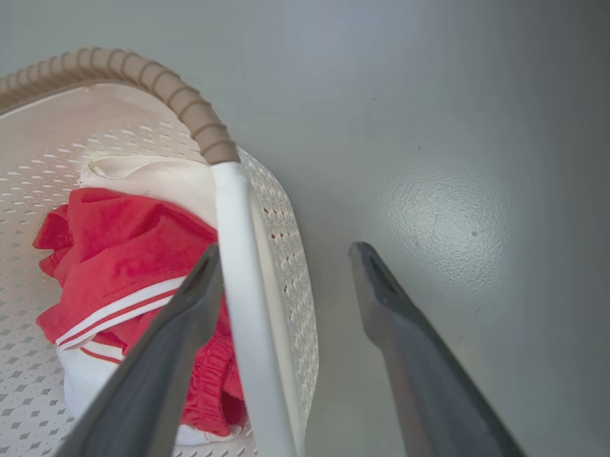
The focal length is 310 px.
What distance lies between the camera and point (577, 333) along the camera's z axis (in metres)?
0.182

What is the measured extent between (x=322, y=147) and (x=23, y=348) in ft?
0.950

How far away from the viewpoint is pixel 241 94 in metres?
0.225

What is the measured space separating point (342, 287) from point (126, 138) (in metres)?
0.164

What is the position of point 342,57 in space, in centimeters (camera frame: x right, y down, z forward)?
(2.5, -11.5, 20.9)

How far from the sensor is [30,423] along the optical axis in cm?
20.6

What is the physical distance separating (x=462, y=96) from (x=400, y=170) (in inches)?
2.24

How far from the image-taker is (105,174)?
195 millimetres

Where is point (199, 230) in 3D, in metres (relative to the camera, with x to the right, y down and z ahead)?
(-0.065, 0.001, 0.183)

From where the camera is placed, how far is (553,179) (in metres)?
0.185

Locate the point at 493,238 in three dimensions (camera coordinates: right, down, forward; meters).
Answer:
(0.111, 0.006, 0.192)

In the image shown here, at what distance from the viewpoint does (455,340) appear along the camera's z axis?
19.4 cm

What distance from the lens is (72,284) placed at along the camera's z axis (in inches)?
7.11

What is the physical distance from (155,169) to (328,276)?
133 mm

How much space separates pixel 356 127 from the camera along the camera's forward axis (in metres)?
0.209

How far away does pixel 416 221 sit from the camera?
20.1 centimetres

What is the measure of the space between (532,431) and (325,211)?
0.586 feet

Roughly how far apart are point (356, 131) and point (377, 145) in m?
0.017
